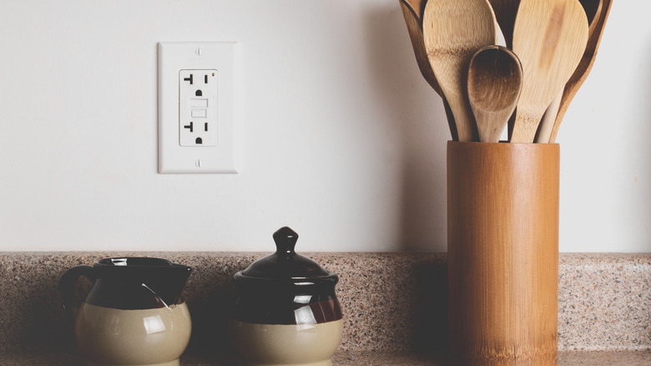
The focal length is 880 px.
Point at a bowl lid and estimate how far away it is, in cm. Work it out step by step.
Location: (286, 265)
Edge pixels: (237, 272), (336, 275)
Apparent size = √((336 - 237)² + (275 - 272)²) = 99 px
Physical size ≈ 7.9 cm
Distance from the camera = focal length · physical size / apparent size = 880 · 7.9 / 99 = 70.2 cm
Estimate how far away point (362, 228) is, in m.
0.812
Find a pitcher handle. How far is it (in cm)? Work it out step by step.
Location: (70, 288)
Edge pixels: (63, 317), (80, 266)
Apparent size = √((80 - 63)² + (317 - 266)²) = 54 px
Physical size ≈ 4.4 cm
Distance from the camera = focal length · physical size / apparent size = 880 · 4.4 / 54 = 71.7 cm
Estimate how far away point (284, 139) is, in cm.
80.9
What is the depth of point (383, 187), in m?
0.812
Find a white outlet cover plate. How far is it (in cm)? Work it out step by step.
Location: (170, 107)
Edge pixels: (195, 42), (199, 172)
Apparent size = √((199 - 195)² + (172 - 42)²) = 130 px
Physical size ≈ 11.9 cm
Distance from the camera = focal length · physical size / apparent size = 880 · 11.9 / 130 = 80.6 cm
